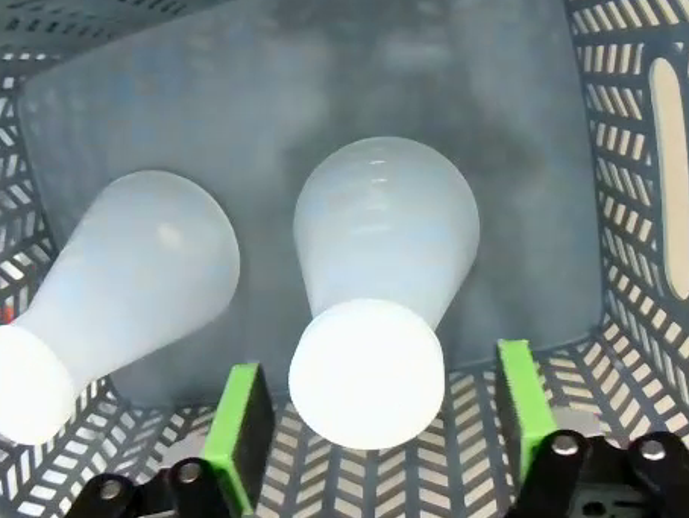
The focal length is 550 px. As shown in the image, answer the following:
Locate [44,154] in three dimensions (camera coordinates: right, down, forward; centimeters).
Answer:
(-16.2, -5.5, 26.4)

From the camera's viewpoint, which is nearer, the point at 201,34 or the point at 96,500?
the point at 96,500

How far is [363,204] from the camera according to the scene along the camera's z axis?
0.666ft

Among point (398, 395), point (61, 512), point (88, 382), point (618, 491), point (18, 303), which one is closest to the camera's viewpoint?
point (618, 491)

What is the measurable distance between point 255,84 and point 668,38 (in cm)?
17.5

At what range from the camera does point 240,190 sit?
0.846 feet

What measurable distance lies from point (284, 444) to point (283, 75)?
17.4cm

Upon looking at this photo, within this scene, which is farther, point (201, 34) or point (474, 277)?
point (474, 277)

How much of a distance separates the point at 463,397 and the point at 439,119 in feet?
0.432

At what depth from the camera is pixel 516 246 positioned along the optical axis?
256mm

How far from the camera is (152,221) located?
22.2 centimetres

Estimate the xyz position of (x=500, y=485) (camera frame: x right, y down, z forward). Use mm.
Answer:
(61, 89, 199)

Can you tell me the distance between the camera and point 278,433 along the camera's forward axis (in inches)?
10.50

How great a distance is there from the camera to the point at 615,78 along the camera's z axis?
0.617 ft

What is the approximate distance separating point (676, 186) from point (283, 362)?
224mm

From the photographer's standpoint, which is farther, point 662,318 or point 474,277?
point 474,277

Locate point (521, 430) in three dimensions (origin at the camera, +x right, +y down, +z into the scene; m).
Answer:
(0.037, 0.036, 0.109)

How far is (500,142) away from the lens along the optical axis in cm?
24.0

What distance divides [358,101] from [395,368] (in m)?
0.147

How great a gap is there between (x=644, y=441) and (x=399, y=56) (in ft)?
0.621

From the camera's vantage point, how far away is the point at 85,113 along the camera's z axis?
0.833 feet

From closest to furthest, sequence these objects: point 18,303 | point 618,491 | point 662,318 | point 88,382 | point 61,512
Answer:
point 618,491 < point 88,382 < point 662,318 < point 61,512 < point 18,303

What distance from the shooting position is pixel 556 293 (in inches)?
10.34
